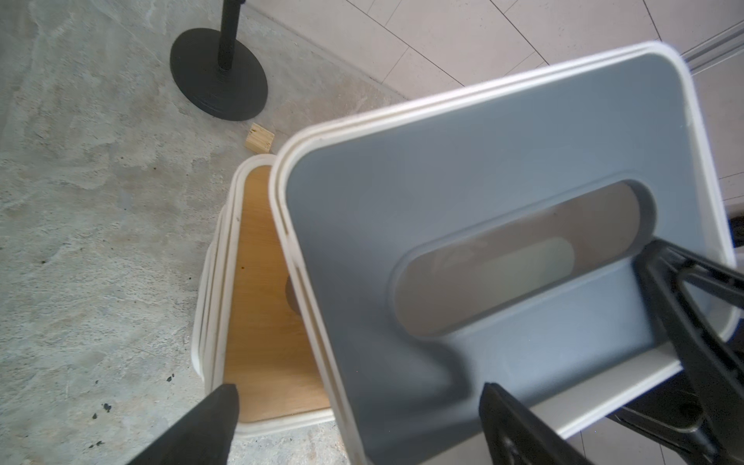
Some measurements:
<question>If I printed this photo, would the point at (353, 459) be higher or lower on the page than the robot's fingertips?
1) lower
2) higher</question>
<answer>1) lower</answer>
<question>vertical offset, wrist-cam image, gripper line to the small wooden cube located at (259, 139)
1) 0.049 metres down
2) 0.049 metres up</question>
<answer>2) 0.049 metres up</answer>
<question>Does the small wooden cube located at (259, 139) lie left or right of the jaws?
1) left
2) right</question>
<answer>1) left</answer>
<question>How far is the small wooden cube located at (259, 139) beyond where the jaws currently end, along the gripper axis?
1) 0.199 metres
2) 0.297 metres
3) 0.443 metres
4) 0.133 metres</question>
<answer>2) 0.297 metres</answer>
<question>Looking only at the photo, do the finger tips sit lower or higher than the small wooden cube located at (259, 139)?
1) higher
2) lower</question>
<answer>2) lower</answer>
